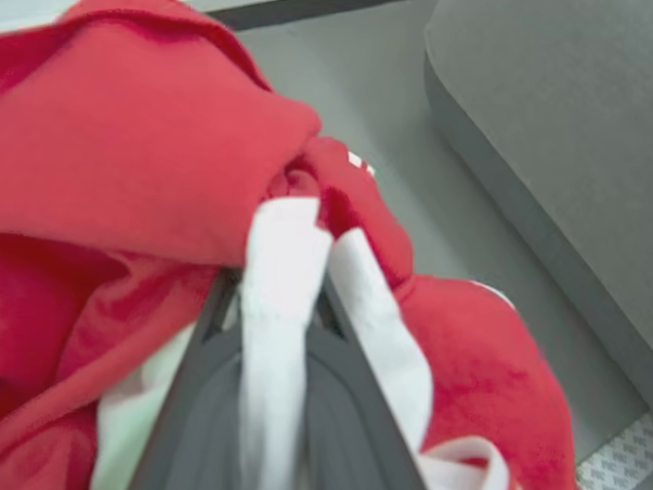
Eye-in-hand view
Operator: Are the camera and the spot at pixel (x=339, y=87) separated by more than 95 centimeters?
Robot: no
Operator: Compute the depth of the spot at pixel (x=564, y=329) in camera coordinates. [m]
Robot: ~0.582 meters
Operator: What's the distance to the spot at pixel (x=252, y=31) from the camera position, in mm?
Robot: ~691 millimeters
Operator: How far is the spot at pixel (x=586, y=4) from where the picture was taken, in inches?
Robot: ~16.3 inches
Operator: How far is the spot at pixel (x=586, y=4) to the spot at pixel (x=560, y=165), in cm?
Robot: ~13.0 centimeters
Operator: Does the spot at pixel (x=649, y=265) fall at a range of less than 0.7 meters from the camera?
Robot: yes
